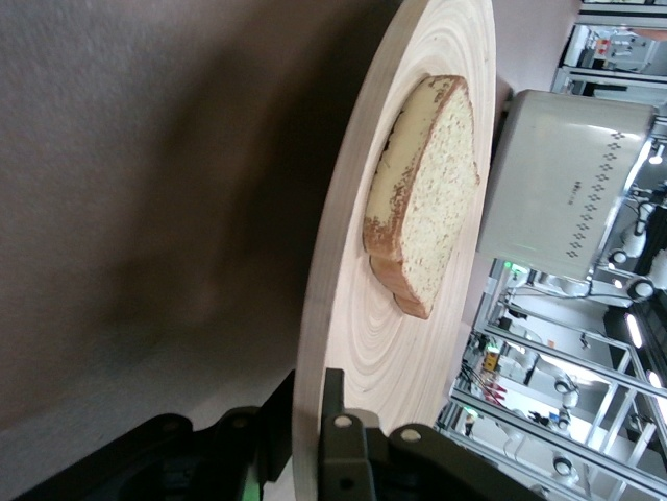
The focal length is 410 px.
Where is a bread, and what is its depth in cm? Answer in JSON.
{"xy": [424, 183], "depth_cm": 15.3}
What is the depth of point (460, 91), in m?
0.159
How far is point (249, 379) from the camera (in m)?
0.187
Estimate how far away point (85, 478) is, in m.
0.092
